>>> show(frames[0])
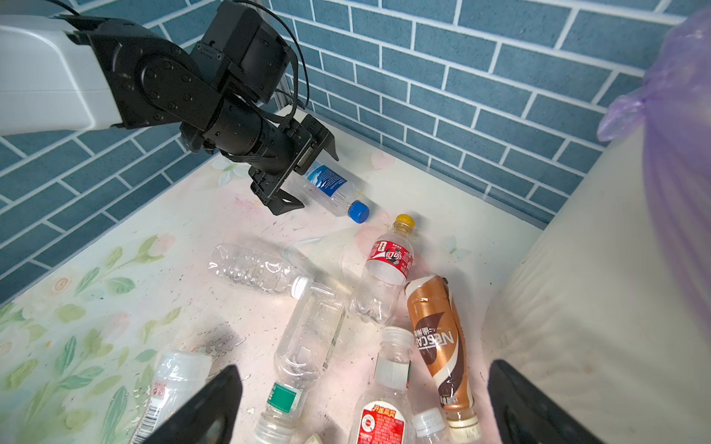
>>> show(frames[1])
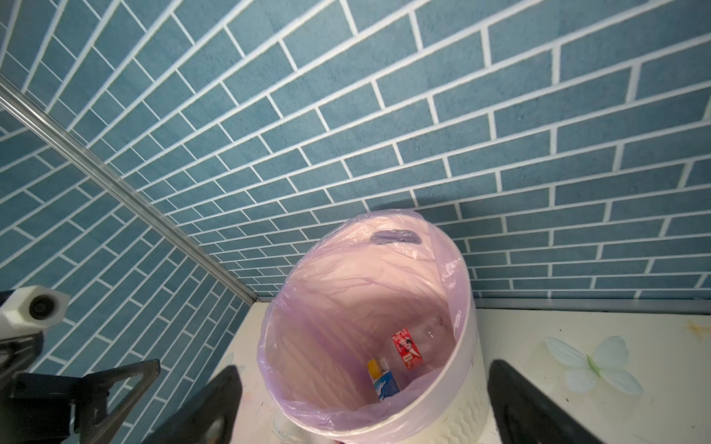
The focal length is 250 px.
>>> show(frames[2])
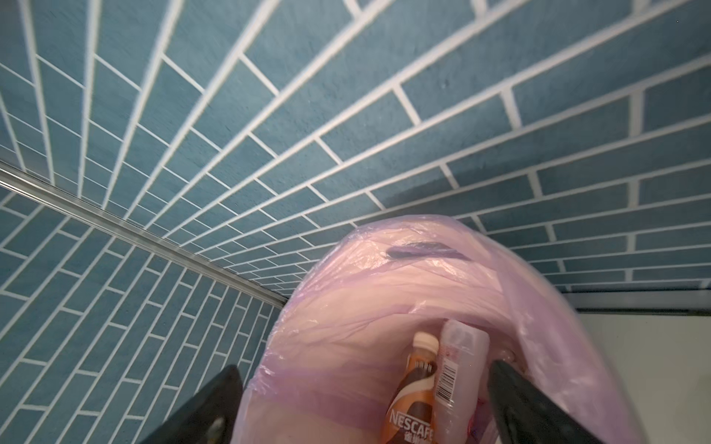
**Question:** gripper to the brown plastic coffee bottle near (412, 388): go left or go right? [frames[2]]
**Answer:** right

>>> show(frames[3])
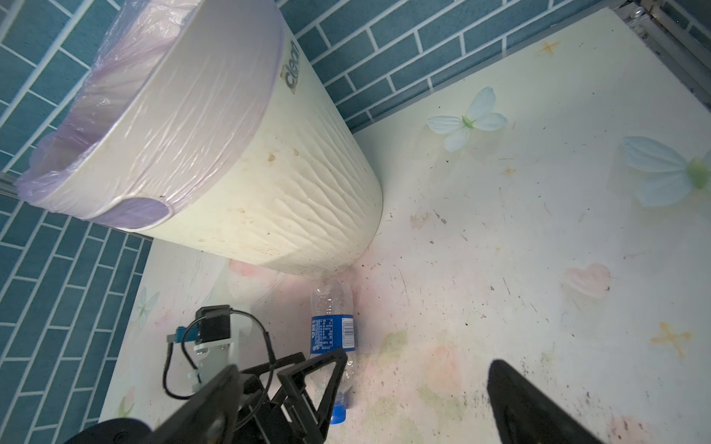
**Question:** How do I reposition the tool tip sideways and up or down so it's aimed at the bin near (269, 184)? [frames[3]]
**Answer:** left 3.1 inches; up 0.9 inches

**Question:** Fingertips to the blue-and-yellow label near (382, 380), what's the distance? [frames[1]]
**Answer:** 16.2 inches

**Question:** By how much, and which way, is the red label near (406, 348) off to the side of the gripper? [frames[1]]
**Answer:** right 3.4 inches

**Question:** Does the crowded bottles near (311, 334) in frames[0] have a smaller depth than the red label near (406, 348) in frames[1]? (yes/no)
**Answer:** yes

